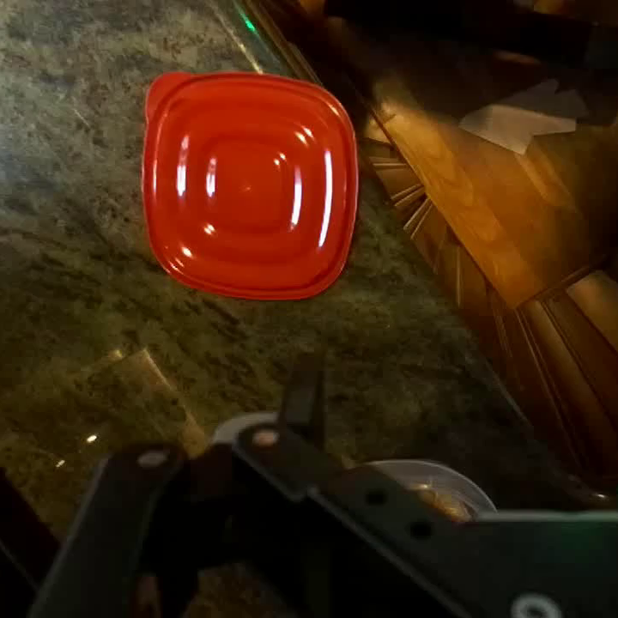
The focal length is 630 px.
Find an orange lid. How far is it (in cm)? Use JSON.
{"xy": [251, 185], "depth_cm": 46.7}
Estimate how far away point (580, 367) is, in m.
0.816
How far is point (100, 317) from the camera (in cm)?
52.2
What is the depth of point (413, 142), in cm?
124.5
